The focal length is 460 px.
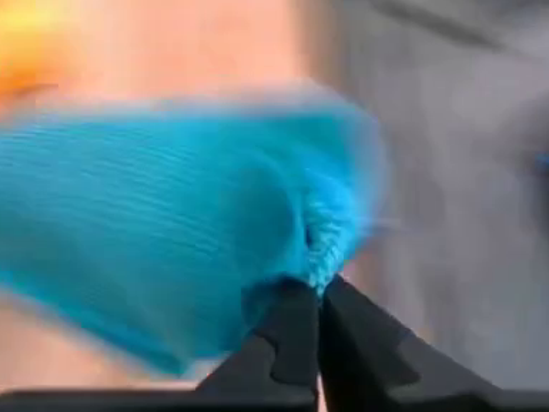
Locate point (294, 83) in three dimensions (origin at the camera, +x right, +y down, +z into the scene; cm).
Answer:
(2.3, -14.4, 54.8)

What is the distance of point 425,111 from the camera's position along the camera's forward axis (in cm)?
223.3

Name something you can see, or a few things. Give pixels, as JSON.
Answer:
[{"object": "teal towel", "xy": [310, 241]}]

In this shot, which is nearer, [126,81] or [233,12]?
[126,81]

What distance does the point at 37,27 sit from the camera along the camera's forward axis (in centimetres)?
36.2

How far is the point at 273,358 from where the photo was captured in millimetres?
65

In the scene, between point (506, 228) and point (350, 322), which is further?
point (506, 228)

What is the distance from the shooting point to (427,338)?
181.7cm

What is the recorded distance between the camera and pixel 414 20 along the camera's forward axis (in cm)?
237.0

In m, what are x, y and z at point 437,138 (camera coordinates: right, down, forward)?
(0.773, -0.319, 2.225)

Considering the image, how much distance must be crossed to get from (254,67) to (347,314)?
0.472 metres

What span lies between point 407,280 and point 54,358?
1672 millimetres

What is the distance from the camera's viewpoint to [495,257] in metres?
2.237

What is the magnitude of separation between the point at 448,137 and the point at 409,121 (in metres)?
0.275

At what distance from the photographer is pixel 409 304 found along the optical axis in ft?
5.946

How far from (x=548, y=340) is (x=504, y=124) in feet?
3.847

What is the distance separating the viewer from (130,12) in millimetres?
448

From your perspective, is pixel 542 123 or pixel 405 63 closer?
pixel 405 63
